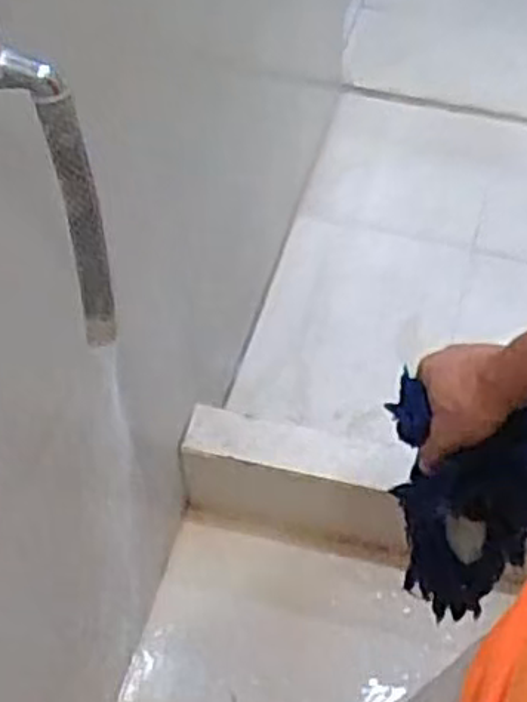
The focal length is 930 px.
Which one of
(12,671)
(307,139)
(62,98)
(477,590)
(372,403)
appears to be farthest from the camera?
(307,139)

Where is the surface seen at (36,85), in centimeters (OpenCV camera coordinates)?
(-12.2, -14.3, 51.7)

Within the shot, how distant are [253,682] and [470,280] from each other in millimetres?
904

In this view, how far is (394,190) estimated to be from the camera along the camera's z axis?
1880 mm

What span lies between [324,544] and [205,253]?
2.675 ft

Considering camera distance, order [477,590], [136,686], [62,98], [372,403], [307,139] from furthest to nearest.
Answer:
[307,139]
[372,403]
[136,686]
[477,590]
[62,98]

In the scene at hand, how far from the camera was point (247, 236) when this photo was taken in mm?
2048

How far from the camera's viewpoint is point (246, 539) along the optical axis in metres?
1.417

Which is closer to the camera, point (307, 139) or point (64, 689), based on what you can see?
point (64, 689)

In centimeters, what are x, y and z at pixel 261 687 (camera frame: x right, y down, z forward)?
(-0.3, 48.0, 131.0)

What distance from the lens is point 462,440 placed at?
0.706 m

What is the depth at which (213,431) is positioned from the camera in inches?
52.82

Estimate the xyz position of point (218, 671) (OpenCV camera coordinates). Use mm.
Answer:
(-65, 459, 1322)

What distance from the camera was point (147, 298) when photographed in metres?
1.984

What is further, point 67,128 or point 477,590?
point 477,590

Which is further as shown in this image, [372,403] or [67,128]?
[372,403]

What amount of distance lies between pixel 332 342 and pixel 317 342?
0.030 meters

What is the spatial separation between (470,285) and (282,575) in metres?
0.740

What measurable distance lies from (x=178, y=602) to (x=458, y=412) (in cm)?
80.2

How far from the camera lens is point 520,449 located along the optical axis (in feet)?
2.361

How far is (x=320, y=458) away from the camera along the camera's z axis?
1340 mm

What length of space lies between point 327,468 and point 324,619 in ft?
0.768

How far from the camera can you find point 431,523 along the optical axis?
2.480 feet
